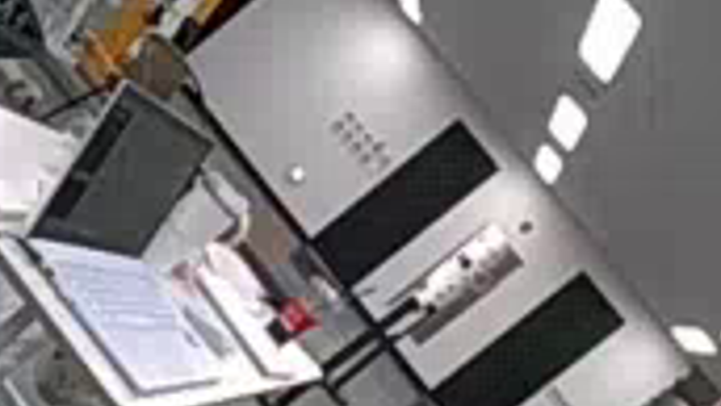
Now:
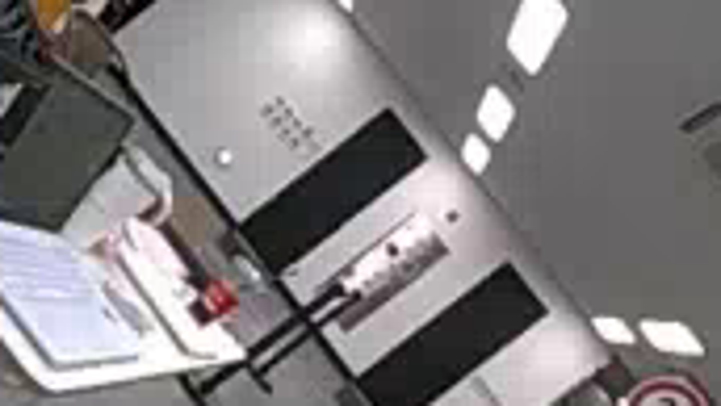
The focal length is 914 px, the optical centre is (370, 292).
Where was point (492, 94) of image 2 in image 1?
[564, 103]
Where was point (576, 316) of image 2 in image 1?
[654, 325]
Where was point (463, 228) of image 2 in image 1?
[536, 238]
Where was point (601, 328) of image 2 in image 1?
[681, 338]
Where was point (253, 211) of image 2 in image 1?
[325, 226]
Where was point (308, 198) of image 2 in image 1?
[379, 212]
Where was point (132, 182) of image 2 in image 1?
[209, 204]
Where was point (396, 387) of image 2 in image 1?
[470, 399]
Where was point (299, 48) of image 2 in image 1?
[367, 64]
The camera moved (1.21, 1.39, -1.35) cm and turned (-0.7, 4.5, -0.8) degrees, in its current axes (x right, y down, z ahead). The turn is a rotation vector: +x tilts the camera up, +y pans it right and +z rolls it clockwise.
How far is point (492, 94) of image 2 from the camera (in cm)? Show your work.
Same point in image 1: (564, 103)
Lens distortion: small
Without the rotation = (564, 103) rotated by (0.7, -4.5, 0.8) degrees = (493, 96)
Shift in y = 96 - 94 = 2 px, too small to triangulate
Depth ≈ 708.4 cm
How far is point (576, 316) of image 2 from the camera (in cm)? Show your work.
Same point in image 1: (654, 325)
Lens distortion: small
Without the rotation = (654, 325) rotated by (0.7, -4.5, 0.8) degrees = (577, 317)
Shift in x = 577 - 576 = 1 px, too small to triangulate
Depth ≈ 1002.0 cm
